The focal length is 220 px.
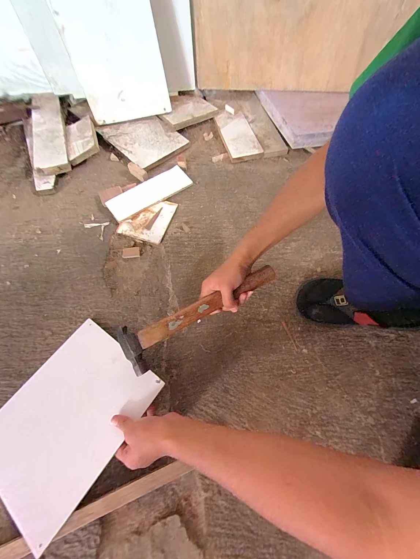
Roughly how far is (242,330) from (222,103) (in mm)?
817

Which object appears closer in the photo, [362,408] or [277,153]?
[362,408]

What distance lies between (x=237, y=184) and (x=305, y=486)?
0.653 m

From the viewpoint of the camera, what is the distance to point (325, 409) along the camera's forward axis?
416mm

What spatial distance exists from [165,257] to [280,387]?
38.4 cm

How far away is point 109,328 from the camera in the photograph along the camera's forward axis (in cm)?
47.1

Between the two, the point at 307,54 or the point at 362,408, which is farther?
the point at 307,54

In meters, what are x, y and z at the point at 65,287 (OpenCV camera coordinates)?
(-0.333, 0.019, 0.516)

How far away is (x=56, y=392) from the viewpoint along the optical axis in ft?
1.365

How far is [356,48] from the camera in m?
0.681

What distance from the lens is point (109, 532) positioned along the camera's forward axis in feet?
1.126

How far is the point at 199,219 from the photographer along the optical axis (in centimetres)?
60.5

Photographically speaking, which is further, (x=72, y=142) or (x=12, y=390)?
(x=72, y=142)

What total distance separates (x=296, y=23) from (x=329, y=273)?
0.764m

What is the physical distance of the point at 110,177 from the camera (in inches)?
26.46

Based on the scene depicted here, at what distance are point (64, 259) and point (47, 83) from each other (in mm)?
709

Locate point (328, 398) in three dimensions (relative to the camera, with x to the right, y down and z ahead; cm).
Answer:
(22.6, 22.6, 42.5)

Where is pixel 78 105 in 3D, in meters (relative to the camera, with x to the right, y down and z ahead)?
(-0.473, -0.626, 0.805)

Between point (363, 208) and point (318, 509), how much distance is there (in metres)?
0.331

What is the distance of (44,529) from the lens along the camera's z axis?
1.046ft

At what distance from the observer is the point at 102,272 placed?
53.3 cm

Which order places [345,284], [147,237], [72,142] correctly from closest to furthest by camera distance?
[345,284]
[147,237]
[72,142]

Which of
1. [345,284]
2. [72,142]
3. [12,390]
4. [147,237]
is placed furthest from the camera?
[72,142]
